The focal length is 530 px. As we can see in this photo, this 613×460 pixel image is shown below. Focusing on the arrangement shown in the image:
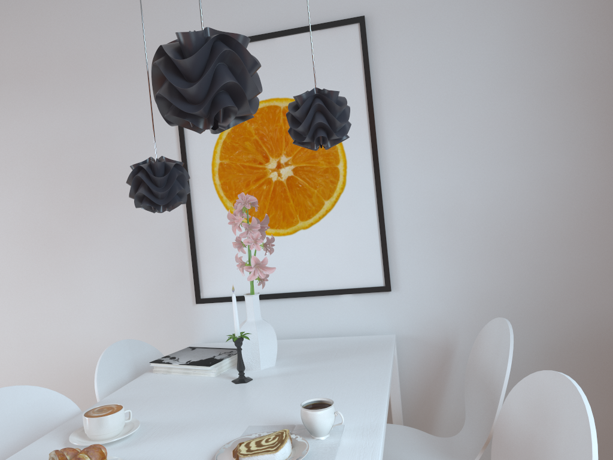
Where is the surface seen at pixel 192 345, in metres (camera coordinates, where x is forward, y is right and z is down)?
(2.17, -0.40, 0.50)

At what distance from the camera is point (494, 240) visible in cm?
195

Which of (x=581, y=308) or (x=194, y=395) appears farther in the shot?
(x=581, y=308)

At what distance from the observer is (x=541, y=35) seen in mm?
1892

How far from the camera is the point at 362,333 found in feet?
6.78

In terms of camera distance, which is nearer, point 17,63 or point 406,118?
point 406,118

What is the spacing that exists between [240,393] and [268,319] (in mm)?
672

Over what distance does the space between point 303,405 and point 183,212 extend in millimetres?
1242

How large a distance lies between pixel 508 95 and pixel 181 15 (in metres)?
1.33

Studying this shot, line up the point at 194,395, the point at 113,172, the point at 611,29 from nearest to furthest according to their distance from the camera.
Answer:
1. the point at 194,395
2. the point at 611,29
3. the point at 113,172

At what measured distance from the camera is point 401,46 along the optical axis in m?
2.00

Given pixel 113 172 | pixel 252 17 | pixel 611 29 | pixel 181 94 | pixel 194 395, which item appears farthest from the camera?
pixel 113 172

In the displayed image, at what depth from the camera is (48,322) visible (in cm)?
238

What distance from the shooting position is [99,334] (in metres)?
2.32

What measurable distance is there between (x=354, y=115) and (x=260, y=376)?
1029mm

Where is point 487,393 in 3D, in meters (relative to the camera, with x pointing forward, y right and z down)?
(1.65, 0.61, 0.53)

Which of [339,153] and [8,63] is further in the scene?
[8,63]

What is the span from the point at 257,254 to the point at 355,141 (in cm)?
59

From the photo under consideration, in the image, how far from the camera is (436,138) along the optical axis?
6.51 feet

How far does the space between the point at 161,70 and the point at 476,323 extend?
1.41 metres

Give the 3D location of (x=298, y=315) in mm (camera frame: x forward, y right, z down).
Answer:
(2122, 31, 367)

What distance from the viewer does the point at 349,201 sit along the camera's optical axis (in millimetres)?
2052

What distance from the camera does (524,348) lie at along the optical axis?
1.94m
